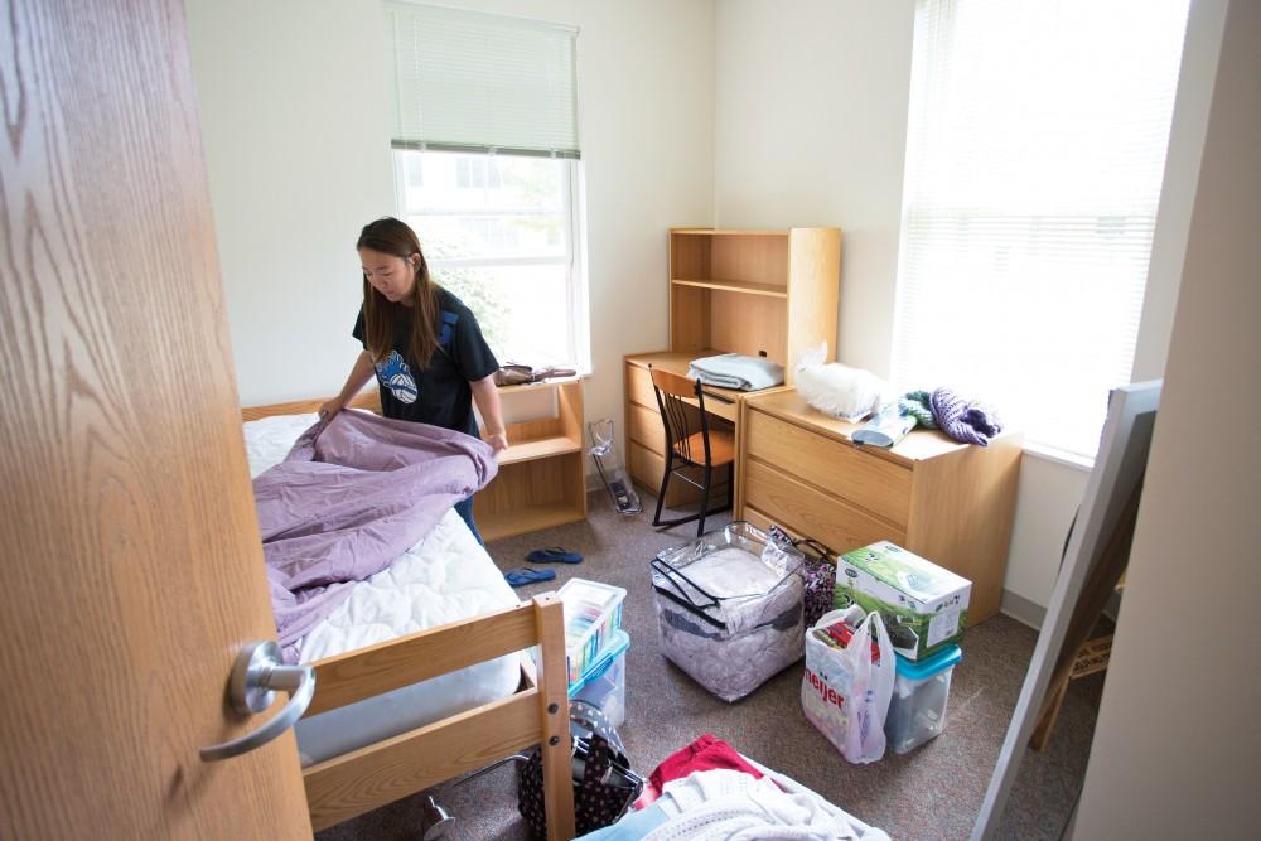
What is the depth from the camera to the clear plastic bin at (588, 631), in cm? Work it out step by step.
Edge pixels: (570, 579), (583, 677)
True span across the view ≈ 27.5 cm
Span in the image = √((583 − 570)² + (677 − 579)²) = 99 px
Focal length ≈ 700 px
Depth = focal length × true span / span in the image = 700 × 27.5 / 99 = 194.4 cm
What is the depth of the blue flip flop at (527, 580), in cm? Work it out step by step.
Edge pixels: (506, 581), (555, 571)
True span across the view ≈ 20.8 cm
Span in the image = √((555 − 506)² + (581 − 571)²) = 50 px
Depth = focal length × true span / span in the image = 700 × 20.8 / 50 = 291.2 cm
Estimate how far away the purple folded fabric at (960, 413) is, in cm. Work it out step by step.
Edge pixels: (927, 397), (1001, 432)
True span across the view ≈ 28.9 cm
Span in the image = √((1001 − 927)² + (432 − 397)²) = 82 px
Depth = focal length × true span / span in the image = 700 × 28.9 / 82 = 246.7 cm
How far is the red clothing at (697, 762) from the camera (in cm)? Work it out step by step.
Edge pixels: (634, 806), (762, 773)
True span across the view ≈ 29.1 cm
Span in the image = √((762 − 634)² + (806 − 773)²) = 132 px
Depth = focal length × true span / span in the image = 700 × 29.1 / 132 = 154.3 cm
